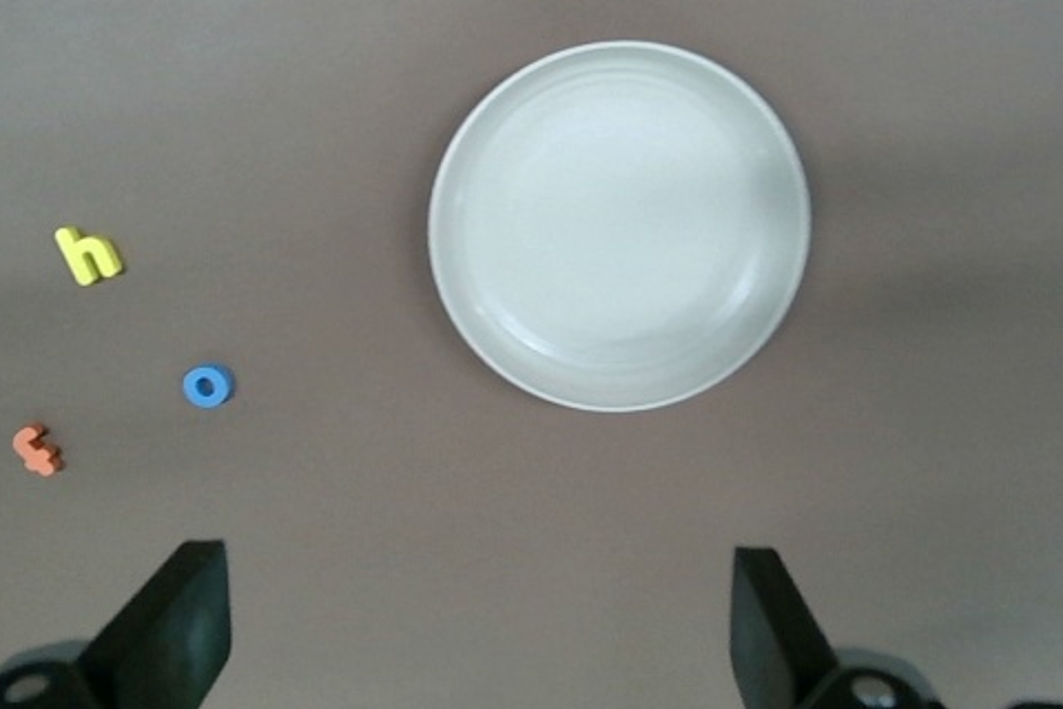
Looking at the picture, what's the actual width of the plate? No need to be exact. 0.20 m or so.
